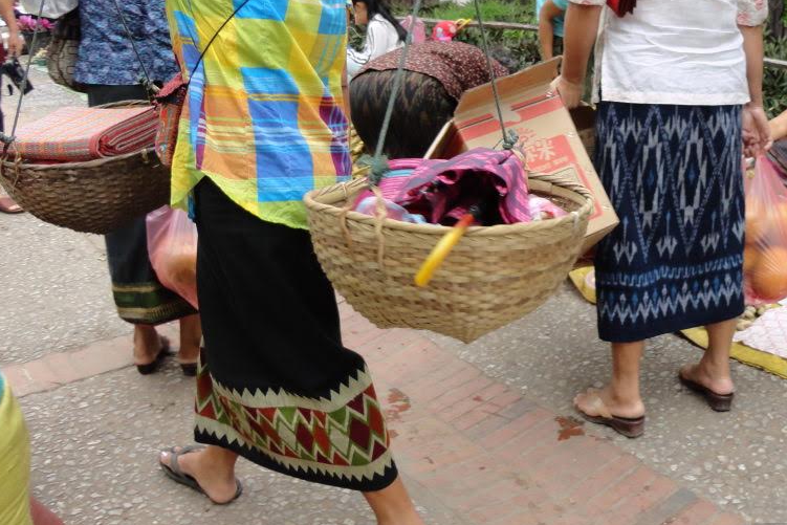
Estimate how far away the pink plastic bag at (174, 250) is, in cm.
308.2
